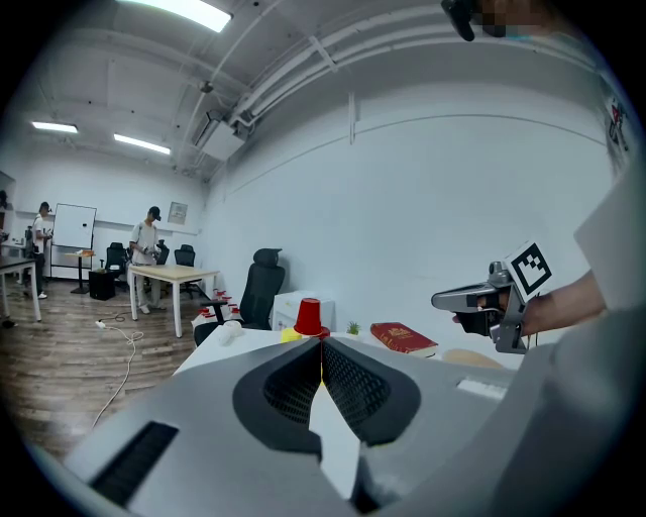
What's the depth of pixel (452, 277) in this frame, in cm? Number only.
67
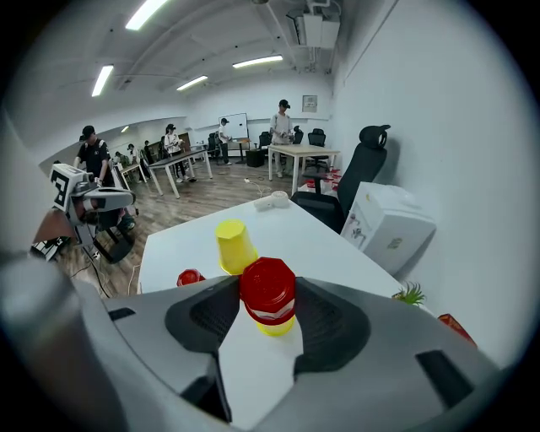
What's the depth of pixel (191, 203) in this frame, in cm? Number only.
214
